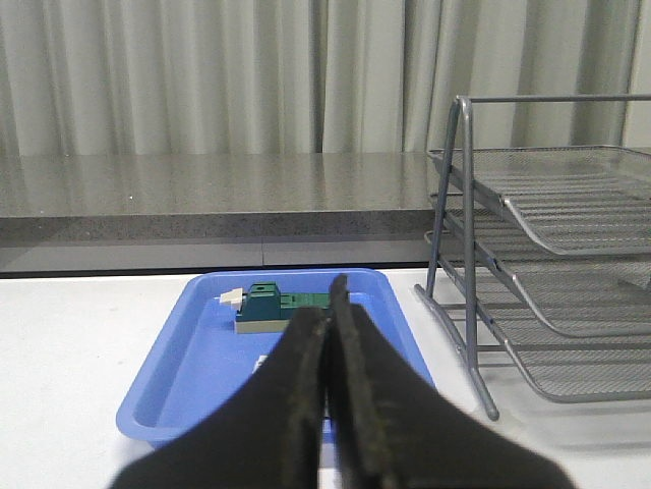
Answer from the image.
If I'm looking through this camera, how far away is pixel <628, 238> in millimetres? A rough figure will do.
426 mm

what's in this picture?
a blue tray with a few green and white items in it sits on a white surface next to a grey wire rack, with a dark blurry gripper in front.

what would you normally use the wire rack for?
it's for holding or storing things on its shelves.

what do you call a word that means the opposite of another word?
it's called an antonym.

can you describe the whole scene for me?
a shallow blue tray holding some dark green and white pieces lies on a pale surface, with a grey metal mesh rack standing to its right. a dark, out-of-focus gripper pokes up from the bottom of the view. behind it all there's a long low ledge and a pale, vertically pleated backdrop.

